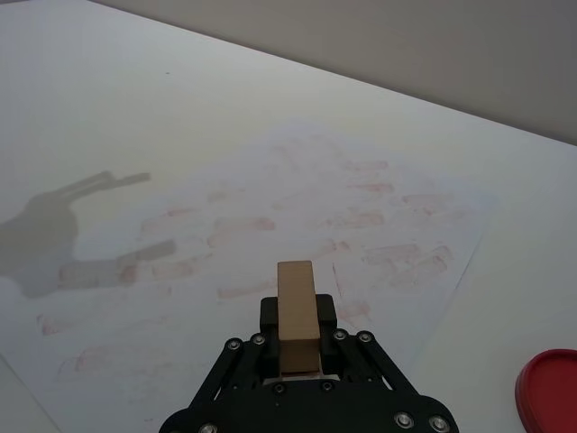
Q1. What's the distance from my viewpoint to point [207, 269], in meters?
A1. 0.215

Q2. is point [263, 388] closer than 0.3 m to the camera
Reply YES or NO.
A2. YES

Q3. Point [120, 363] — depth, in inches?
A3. 6.7

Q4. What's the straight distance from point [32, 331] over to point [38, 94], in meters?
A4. 0.319

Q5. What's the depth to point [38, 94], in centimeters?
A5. 38.9

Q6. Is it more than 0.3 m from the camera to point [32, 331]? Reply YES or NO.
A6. NO

